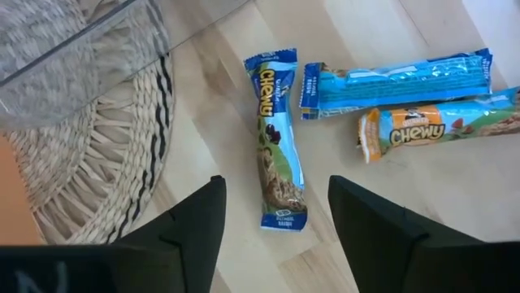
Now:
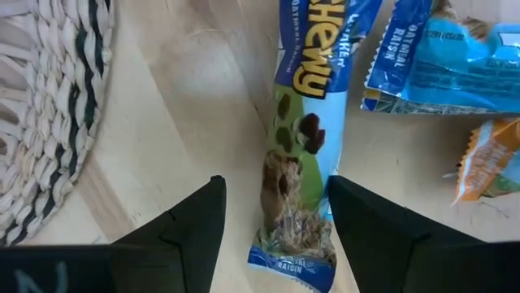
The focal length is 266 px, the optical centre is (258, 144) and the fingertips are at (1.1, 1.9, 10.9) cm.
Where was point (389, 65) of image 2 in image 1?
[309, 95]
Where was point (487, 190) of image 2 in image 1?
[381, 149]
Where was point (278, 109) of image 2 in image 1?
[257, 126]
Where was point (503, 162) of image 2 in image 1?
[377, 131]
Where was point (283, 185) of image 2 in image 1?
[265, 163]
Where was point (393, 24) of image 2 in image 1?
[306, 78]
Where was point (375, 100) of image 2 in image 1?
[308, 113]
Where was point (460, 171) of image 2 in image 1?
[361, 141]
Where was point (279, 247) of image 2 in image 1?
[272, 203]
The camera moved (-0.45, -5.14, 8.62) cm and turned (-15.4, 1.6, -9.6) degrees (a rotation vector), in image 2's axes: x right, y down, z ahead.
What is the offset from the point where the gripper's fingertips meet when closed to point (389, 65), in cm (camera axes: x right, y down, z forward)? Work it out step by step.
Match in image 1: (309, 95)
Lens distortion: small
Corrected for the turn = (309, 95) rotated by (15.4, -1.6, 9.6) degrees = (320, 26)
Shift in x = 320 - 389 = -69 px
Pixels from centre = 320 - 258 = 62 px
Depth = (focal length * move right - pixels from centre * move ahead) / shift = (266 * (-0.45) - 62 * 8.62) / (-69) = (-119.7 - 534.44) / (-69) = -654.14 / (-69) = 9.5 cm
Right of the camera = (x - centre x) * depth / focal length = (389 - 258) * 9.5 / 266 = 4.7 cm
Down from the camera = (y - centre y) * depth / focal length = (65 - 144) * 9.5 / 266 = -2.8 cm
From the fingertips = (right, down, depth) - fingertips = (4.7, -2.8, 9.5) - (1.1, 1.9, 10.9) = (3.6, -4.7, -1.4) cm
Between the fingers? no
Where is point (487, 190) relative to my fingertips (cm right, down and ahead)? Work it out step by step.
Match in image 1: (381, 149)
Lens distortion: small
Corrected for the turn = (381, 149) rotated by (15.4, -1.6, 9.6) degrees = (378, 97)
Shift in x = 378 - 487 = -109 px
Pixels from centre = 378 - 258 = 120 px
Depth = (focal length * move right - pixels from centre * move ahead) / shift = (266 * (-0.45) - 120 * 8.62) / (-109) = (-119.7 - 1034.4) / (-109) = -1154.1 / (-109) = 10.6 cm
Right of the camera ≈ 9.3 cm
Down from the camera ≈ 1.8 cm
From the fingertips = (right, down, depth) - fingertips = (9.3, 1.8, 10.6) - (1.1, 1.9, 10.9) = (8.2, -0.1, -0.3) cm
Between the fingers? no
